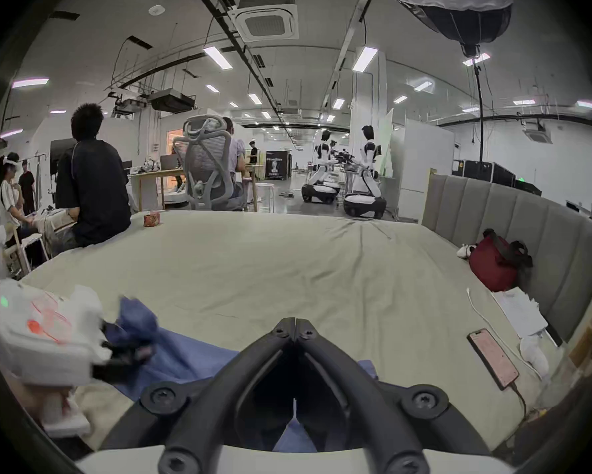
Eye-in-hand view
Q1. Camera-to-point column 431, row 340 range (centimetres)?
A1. 26.8 cm

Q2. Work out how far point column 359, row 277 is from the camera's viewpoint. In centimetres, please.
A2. 48.3 cm

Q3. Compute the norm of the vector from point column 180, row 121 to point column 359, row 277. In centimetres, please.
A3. 683.4 cm

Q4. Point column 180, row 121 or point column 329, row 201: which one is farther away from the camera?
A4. Point column 180, row 121

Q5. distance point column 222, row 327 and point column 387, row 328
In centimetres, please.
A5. 31.3 cm

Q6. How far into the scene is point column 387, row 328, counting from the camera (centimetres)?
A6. 31.3 cm

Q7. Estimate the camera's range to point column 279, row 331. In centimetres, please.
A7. 9.1 cm

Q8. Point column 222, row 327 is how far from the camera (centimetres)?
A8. 30.7 cm

